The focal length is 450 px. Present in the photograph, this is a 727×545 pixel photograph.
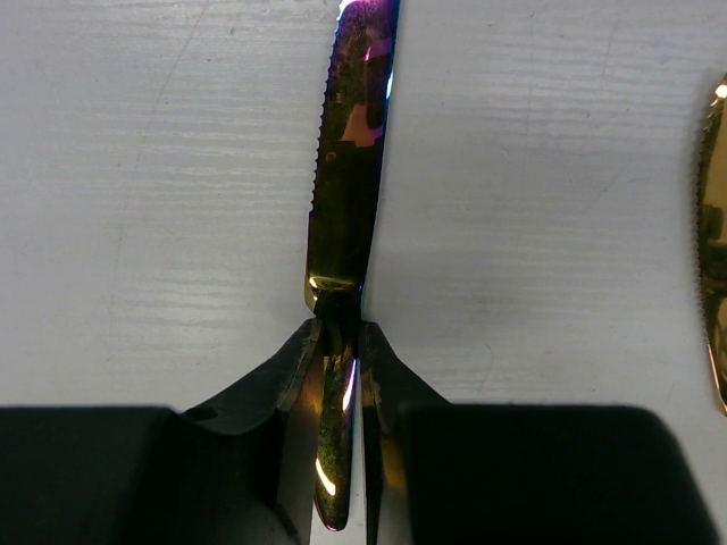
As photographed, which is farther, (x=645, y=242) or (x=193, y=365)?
(x=193, y=365)

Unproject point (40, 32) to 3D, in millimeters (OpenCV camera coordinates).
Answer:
(-84, -65, 116)

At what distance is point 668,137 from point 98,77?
158 mm

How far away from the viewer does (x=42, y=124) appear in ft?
0.408

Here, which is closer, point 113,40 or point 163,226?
point 113,40

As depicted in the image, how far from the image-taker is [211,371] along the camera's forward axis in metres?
0.157

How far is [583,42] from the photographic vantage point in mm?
114

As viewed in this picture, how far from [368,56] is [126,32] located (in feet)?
0.209

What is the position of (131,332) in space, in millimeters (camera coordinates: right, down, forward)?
(-78, 18, 151)

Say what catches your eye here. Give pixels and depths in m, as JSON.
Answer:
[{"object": "gold knife", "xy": [715, 284], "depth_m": 0.138}, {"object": "rainbow-tinted knife", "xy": [350, 170], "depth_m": 0.127}]

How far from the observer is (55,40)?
116 millimetres

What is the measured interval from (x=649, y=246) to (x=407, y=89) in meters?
0.088

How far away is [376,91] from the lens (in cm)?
11.7

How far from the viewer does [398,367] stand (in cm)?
10.1

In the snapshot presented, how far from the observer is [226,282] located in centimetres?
14.3

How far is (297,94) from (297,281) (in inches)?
2.18

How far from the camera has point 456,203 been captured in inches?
5.17
